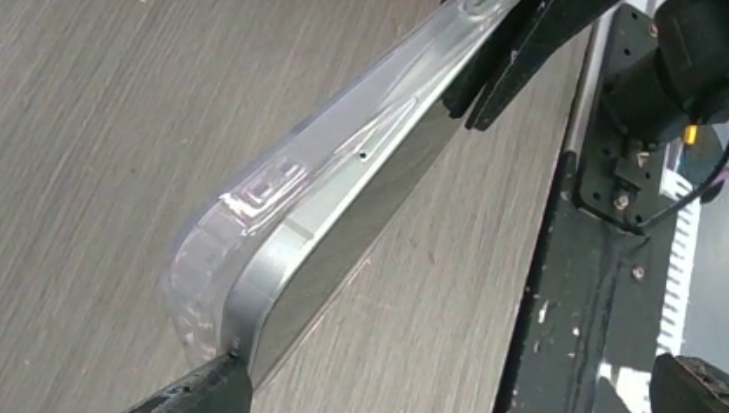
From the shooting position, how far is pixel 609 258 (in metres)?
0.533

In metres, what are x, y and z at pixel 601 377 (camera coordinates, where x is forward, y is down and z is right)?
(0.495, 0.117, 0.163)

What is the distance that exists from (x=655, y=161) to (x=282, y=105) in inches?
11.40

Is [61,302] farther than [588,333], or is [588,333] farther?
[588,333]

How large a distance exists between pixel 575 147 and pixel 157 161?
295 millimetres

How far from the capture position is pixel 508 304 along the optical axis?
1.620 feet

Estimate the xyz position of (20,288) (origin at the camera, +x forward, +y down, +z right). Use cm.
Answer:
(40.1, 4.2, -17.0)

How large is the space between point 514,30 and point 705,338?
0.437m

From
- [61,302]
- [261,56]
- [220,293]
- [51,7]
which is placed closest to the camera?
[220,293]

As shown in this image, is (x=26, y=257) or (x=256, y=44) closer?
(x=26, y=257)

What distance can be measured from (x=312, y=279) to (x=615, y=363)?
410 millimetres

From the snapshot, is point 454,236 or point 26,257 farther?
point 454,236

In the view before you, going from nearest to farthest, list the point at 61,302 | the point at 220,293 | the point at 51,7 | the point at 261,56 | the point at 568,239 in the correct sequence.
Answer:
the point at 220,293 < the point at 61,302 < the point at 51,7 < the point at 261,56 < the point at 568,239

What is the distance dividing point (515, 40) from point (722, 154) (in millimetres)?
487

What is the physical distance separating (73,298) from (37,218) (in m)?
0.046

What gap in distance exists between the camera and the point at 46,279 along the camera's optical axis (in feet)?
1.332

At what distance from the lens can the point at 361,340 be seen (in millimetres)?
450

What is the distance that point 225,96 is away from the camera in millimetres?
476

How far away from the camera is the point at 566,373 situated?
0.489m

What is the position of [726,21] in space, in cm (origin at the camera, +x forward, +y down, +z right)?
(45.4, -11.7, 22.7)

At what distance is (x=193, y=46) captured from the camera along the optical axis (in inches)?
18.92

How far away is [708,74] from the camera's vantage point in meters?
0.467

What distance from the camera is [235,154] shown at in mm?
465
